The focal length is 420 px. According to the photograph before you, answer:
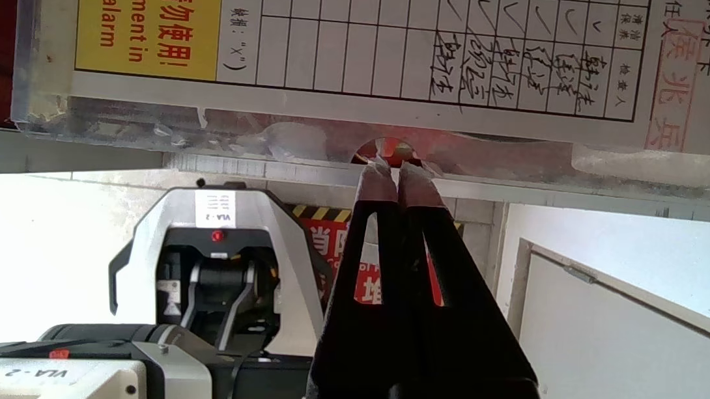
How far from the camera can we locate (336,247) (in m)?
1.35

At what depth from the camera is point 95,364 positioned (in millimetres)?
479

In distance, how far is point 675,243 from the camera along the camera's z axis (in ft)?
2.10

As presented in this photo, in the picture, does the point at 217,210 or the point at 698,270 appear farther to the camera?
the point at 217,210

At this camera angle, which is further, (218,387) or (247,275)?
(247,275)

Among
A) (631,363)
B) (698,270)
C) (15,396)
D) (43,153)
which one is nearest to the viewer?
(43,153)

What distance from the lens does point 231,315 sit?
1.17 m

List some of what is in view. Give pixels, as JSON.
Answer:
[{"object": "inspection card", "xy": [358, 27]}]

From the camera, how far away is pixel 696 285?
0.60 metres

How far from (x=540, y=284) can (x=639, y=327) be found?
396mm

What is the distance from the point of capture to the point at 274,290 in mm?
1212

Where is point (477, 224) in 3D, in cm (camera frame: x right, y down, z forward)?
(39.6, 8.0, 136.0)

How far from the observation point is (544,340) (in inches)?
43.44

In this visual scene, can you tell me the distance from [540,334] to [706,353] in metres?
0.53

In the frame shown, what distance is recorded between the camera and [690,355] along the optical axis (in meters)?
0.64

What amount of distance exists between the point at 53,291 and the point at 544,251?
1532 millimetres

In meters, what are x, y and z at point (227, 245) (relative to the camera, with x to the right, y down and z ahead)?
(-0.337, 0.122, 1.129)

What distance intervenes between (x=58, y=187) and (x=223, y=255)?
25.70 inches
